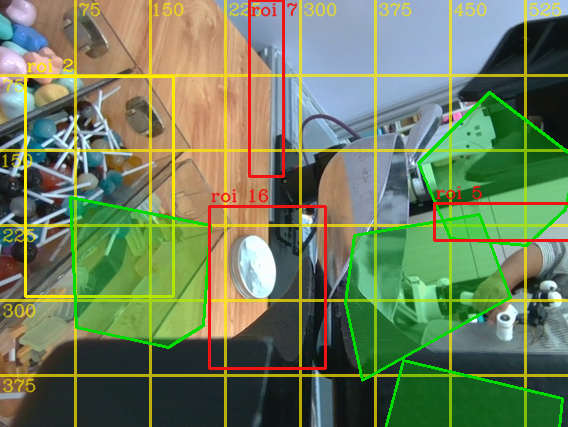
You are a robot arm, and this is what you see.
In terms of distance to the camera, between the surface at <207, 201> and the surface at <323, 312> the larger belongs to the surface at <207, 201>.
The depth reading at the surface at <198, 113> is 512 mm.
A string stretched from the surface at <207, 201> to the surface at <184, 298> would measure 107 mm.
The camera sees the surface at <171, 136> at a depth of 365 mm.
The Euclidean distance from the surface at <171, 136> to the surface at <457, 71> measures 742 mm.
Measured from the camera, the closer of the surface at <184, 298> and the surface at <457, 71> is the surface at <184, 298>.
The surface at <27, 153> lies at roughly 289 mm from the camera.
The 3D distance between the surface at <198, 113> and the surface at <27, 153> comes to 250 mm.
